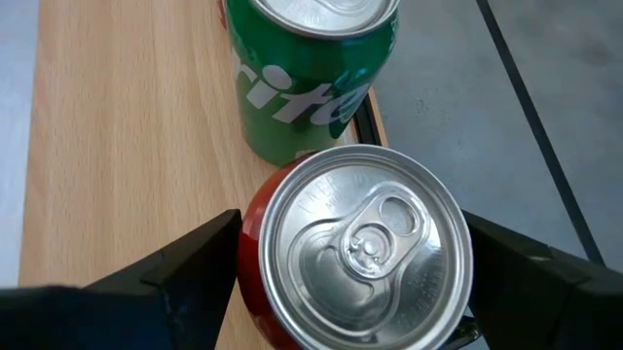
front-most of the surface at 315,117, the red can near 291,321: The red can near 291,321.
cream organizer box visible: N.
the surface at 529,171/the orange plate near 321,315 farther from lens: Orange plate not visible.
